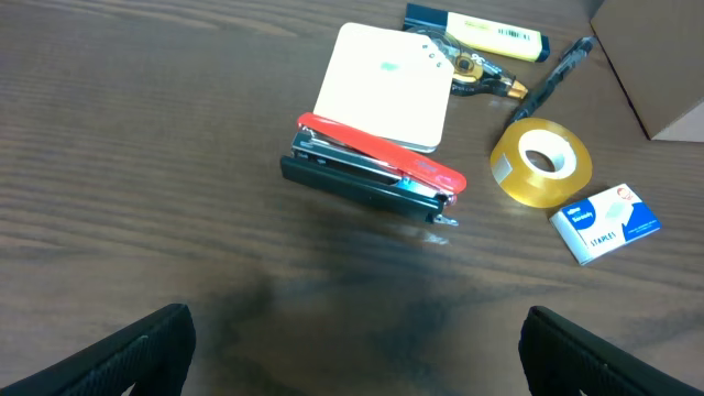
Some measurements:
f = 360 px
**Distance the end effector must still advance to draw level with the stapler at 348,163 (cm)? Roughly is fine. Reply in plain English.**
The forward offset of the stapler at 348,163 from the gripper's fingertips along the approach axis is 11 centimeters.

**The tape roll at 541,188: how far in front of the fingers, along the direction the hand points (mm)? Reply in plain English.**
The approach depth from the fingertips to the tape roll at 541,188 is about 116 millimeters.

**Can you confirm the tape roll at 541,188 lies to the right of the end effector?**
yes

